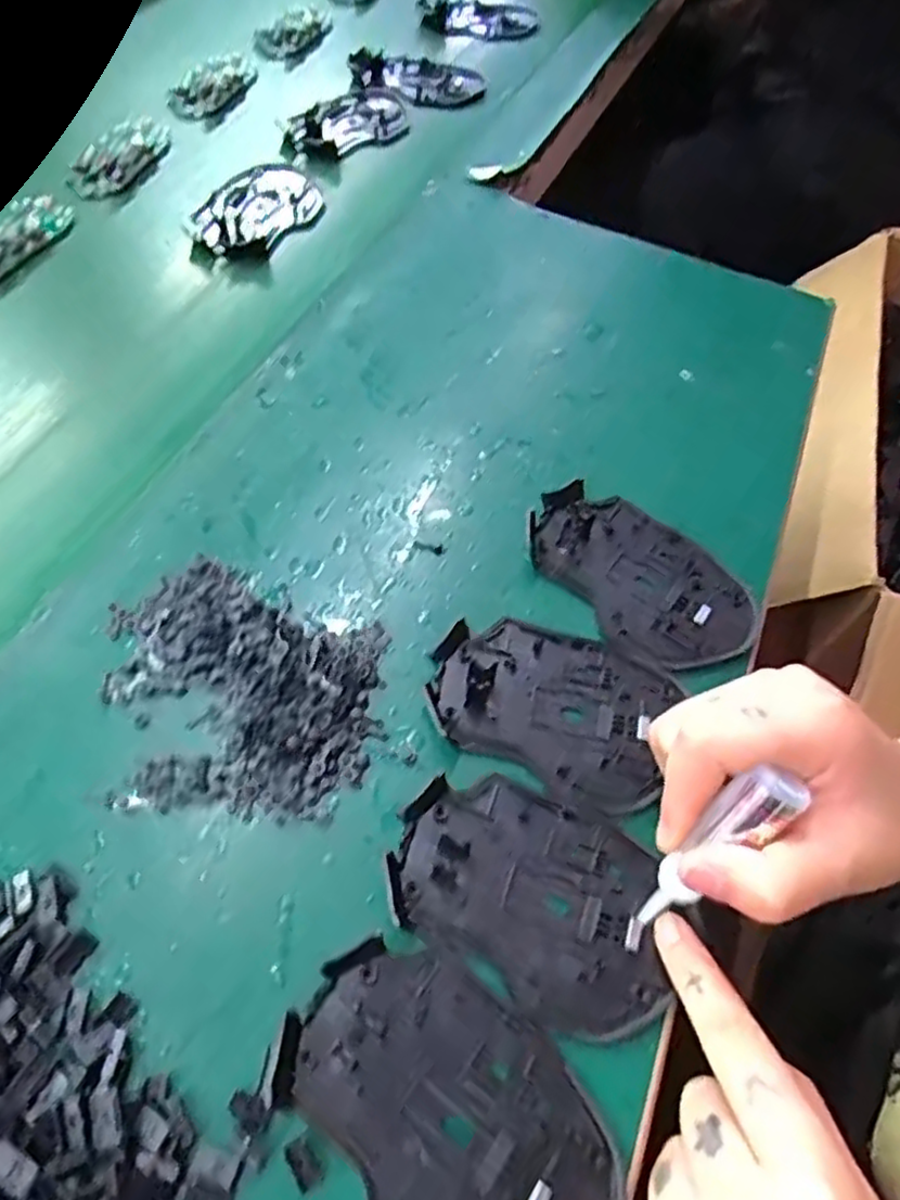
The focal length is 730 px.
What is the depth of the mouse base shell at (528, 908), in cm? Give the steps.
Endpoints: (402, 816), (671, 1001)
True size ≈ 12.0 cm
Size in pixels = √((671 - 402)² + (1001 - 816)²) = 326 px
Depth = focal length · true size / size in pixels = 730 · 12.0 / 326 = 26.9 cm
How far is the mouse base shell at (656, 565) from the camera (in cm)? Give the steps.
Endpoints: (546, 493), (726, 661)
True size ≈ 11.9 cm
Size in pixels = √((726 - 546)² + (661 - 493)²) = 246 px
Depth = focal length · true size / size in pixels = 730 · 11.9 / 246 = 35.3 cm
